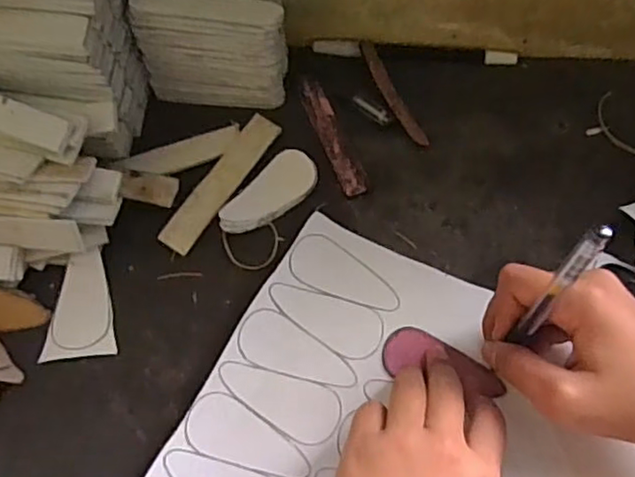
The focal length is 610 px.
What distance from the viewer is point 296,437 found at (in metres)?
0.338

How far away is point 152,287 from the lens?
38.0 centimetres

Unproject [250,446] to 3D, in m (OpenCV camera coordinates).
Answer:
(-0.036, 0.113, 0.336)

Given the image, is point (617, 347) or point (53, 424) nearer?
point (617, 347)

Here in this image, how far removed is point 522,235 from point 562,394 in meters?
0.134

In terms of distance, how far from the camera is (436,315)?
14.27 inches

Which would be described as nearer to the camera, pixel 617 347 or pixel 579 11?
pixel 617 347

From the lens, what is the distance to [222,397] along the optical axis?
0.344 metres

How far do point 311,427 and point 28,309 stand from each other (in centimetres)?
18.2

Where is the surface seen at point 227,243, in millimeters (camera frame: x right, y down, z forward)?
(-56, 3, 389)

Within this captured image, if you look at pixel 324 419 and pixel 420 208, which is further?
pixel 420 208

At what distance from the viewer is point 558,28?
0.416 m

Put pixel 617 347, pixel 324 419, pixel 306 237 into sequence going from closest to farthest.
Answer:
pixel 617 347 < pixel 324 419 < pixel 306 237

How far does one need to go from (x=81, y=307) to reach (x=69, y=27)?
0.161 m

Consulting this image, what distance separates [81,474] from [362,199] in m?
0.227

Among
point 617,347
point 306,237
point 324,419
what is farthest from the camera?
point 306,237

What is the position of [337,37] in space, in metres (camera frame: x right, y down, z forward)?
(0.015, -0.144, 0.438)

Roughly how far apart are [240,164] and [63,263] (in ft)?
0.410

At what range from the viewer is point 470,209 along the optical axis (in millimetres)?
395

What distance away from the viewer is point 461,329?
0.356 metres

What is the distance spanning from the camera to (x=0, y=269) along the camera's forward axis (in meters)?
0.368

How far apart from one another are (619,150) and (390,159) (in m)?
0.153

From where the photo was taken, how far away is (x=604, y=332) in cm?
27.2
